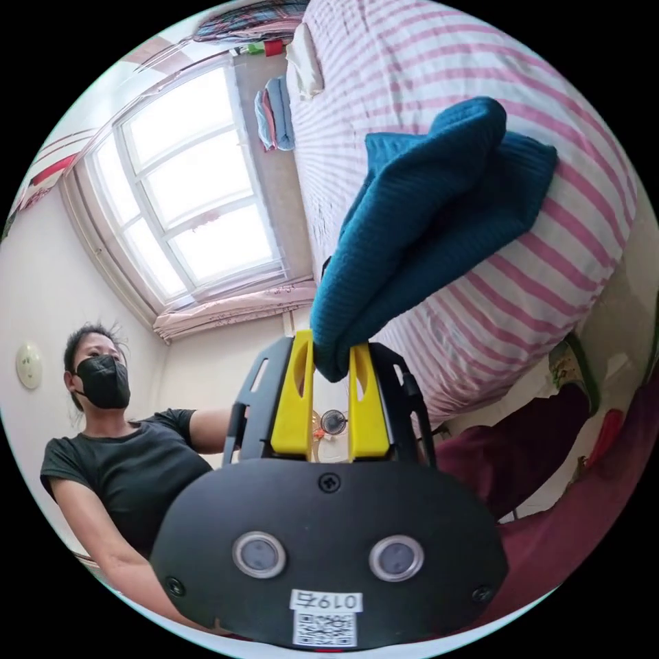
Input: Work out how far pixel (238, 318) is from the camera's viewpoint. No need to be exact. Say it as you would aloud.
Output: Two hundred sixty-four centimetres.
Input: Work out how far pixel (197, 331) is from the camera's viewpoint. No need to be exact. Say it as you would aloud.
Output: Two hundred sixty-five centimetres.
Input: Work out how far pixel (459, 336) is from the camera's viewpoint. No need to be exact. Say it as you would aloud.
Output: Twenty-four centimetres.
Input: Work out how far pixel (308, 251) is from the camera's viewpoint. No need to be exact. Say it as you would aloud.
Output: Two hundred thirty centimetres.
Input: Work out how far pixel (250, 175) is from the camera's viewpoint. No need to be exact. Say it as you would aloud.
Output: One hundred fifty-three centimetres.
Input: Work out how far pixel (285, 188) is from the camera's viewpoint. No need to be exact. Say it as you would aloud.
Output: One hundred sixty-three centimetres.
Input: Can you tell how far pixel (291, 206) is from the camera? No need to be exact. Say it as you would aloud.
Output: One hundred eighty-one centimetres.
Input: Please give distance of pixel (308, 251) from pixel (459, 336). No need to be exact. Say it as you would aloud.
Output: Two hundred thirty-seven centimetres.
